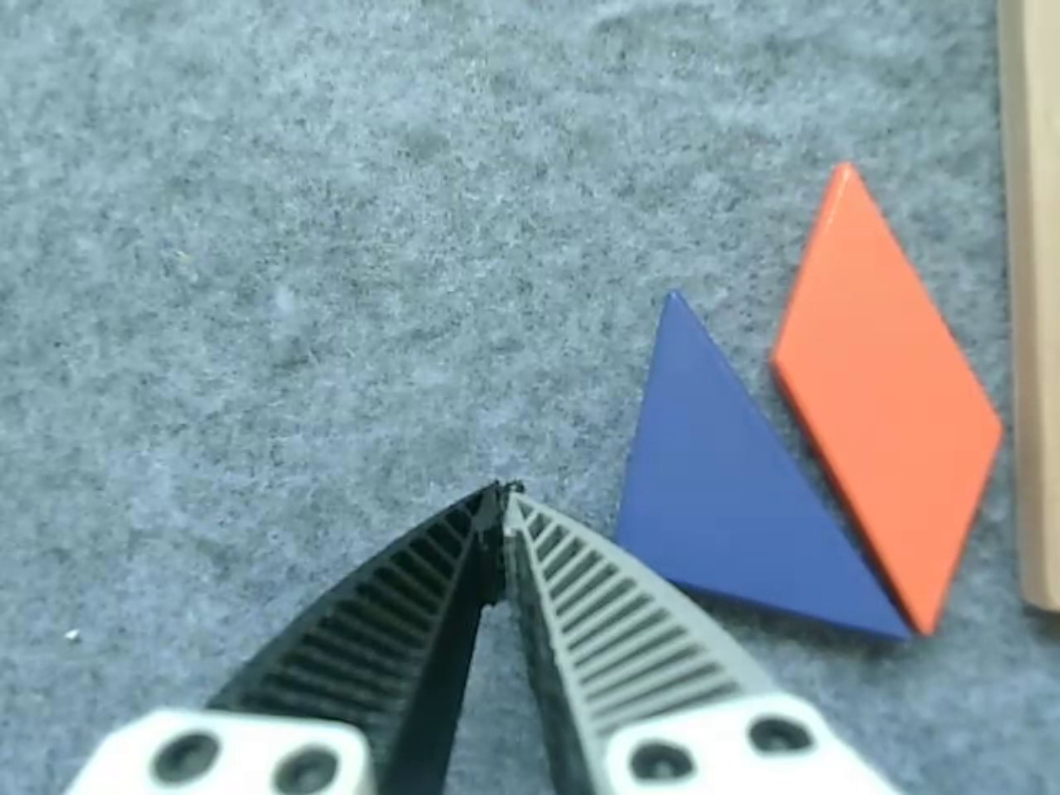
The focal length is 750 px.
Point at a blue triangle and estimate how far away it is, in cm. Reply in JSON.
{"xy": [722, 514], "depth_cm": 11.7}
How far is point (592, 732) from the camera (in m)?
0.077
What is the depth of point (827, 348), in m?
0.116
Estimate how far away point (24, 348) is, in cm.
14.7
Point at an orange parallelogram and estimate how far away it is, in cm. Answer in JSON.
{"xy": [888, 398], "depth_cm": 11.5}
